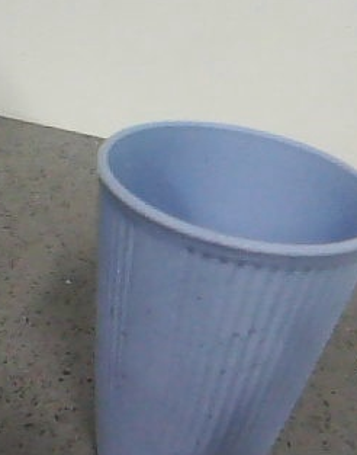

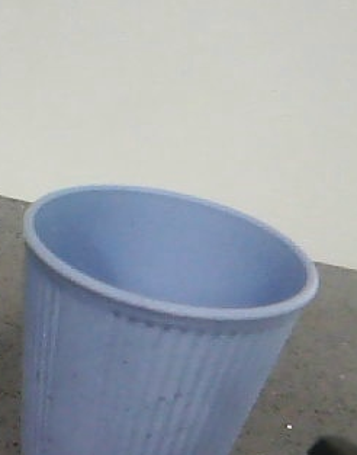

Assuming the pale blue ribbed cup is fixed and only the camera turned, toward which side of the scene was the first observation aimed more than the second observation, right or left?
Left
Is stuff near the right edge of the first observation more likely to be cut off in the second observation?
No
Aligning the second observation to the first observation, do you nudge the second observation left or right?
Right
